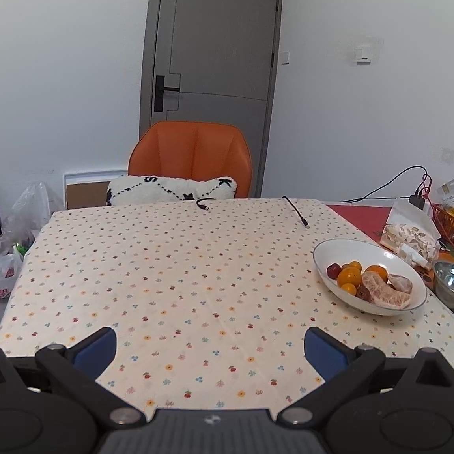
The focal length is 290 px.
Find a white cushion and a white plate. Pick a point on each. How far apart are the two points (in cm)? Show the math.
White cushion: at (127, 188), depth ≈ 99.8 cm
White plate: at (340, 252), depth ≈ 49.3 cm
Gap in the image plane ≈ 58.4 cm
Depth gap = 99.8 - 49.3 = 50.5 cm
Total distance = √(gap in the image plane² + depth gap²) = √(58.4² + 50.5²) = 77.2 cm
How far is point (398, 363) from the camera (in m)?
0.084
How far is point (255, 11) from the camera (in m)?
1.401
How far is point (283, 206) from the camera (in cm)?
73.4
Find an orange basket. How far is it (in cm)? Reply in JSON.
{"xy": [445, 225], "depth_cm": 69.8}
